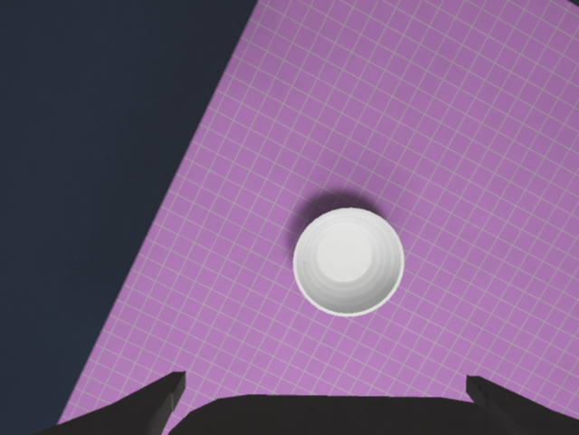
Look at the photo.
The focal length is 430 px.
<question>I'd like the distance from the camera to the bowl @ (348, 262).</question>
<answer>approx. 46.0 cm</answer>
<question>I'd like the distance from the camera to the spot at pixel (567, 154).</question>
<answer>approx. 44.9 cm</answer>
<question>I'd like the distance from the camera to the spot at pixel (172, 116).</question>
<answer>approx. 122.1 cm</answer>
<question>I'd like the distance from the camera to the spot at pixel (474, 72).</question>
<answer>approx. 43.7 cm</answer>
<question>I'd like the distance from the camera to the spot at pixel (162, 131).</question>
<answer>approx. 122.7 cm</answer>
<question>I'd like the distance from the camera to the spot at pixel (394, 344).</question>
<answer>approx. 47.8 cm</answer>
